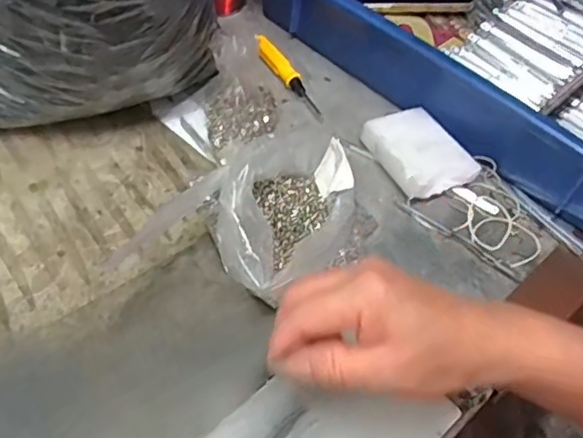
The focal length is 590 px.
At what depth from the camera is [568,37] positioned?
53.3cm

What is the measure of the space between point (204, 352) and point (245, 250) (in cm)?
6.9

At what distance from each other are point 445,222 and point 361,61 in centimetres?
17.8

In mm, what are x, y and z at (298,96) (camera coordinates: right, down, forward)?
(6, -110, 532)

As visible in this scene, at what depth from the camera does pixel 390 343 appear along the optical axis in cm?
27.0

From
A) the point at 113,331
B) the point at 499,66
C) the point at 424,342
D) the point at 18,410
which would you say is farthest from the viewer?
the point at 499,66

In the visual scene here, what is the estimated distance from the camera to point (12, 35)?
1.229 ft

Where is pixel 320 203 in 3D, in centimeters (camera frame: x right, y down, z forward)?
(2.2, -1.2, 44.6)

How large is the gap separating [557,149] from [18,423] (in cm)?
39.6

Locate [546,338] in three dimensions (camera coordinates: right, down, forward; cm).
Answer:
(12.0, 5.6, 28.0)

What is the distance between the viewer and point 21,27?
36.8 cm

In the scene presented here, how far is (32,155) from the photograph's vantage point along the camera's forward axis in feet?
1.494

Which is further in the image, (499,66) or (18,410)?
(499,66)

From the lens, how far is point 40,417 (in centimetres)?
34.1

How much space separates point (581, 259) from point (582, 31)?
0.229 m

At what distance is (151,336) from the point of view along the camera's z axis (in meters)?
0.378

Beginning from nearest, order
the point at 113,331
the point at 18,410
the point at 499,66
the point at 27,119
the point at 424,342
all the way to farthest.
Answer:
the point at 424,342 → the point at 18,410 → the point at 113,331 → the point at 27,119 → the point at 499,66

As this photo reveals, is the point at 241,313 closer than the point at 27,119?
Yes

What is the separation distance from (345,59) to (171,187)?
0.215 metres

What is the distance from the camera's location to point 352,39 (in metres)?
0.530

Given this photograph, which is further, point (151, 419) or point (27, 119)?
point (27, 119)

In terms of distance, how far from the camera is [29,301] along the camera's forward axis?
0.382 metres
